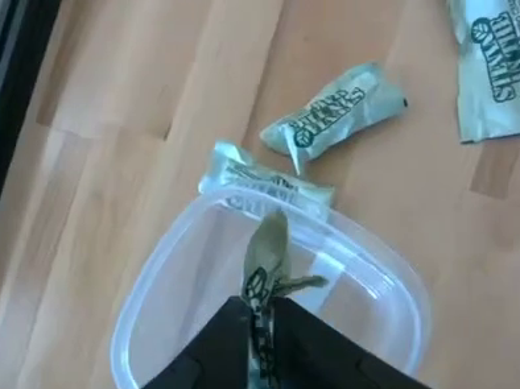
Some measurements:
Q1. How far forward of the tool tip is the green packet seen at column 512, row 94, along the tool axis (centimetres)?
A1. 6.1 centimetres.

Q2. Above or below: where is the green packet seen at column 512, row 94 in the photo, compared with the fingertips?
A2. Above.

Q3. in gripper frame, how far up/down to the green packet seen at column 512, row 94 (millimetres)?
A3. Up 53 millimetres.

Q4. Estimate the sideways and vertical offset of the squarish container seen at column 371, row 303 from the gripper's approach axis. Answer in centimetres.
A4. Right 4.8 centimetres; down 2.4 centimetres.

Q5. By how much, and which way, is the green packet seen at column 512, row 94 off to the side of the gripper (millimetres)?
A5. Right 92 millimetres.

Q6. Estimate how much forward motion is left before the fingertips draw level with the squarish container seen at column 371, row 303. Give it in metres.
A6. 0.051 metres.

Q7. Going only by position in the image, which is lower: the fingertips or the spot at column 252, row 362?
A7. The spot at column 252, row 362.

